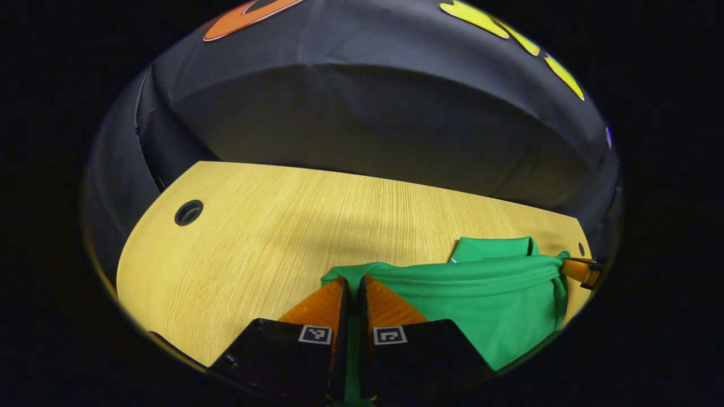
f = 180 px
Distance of the pale wooden table at pixel (x=271, y=226) from the lens? Use a full sentence.
The distance between the camera and the pale wooden table at pixel (x=271, y=226) comes out to 17.7 cm.
camera to the green polo shirt at pixel (x=487, y=305) distance pls
Use a full sentence.
From where the picture was taken, the green polo shirt at pixel (x=487, y=305) is about 11.6 cm away.
What distance is point (x=340, y=139) from the camera at? Tell me briefly.
Measured from the camera, point (x=340, y=139) is 22.7 cm away.
What is the direct line distance between the pale wooden table at pixel (x=271, y=226) and the green polo shirt at pixel (x=487, y=305)? Use a full sentence.
The distance from the pale wooden table at pixel (x=271, y=226) to the green polo shirt at pixel (x=487, y=305) is 24.2 cm.
Is distance camera to point (x=386, y=122) smaller than 13 cm? (Y/N)
N.
ok so point (x=344, y=117) and point (x=331, y=285), which one is further away from the camera in this shot
Use a full sentence.
Comparing point (x=331, y=285) and point (x=344, y=117), the more distant object is point (x=344, y=117).
Which is closer to where the photo was taken from, point (x=502, y=131) or point (x=363, y=323)? Use a full sentence.
Comparing point (x=502, y=131) with point (x=363, y=323), the nearer to the camera is point (x=363, y=323).
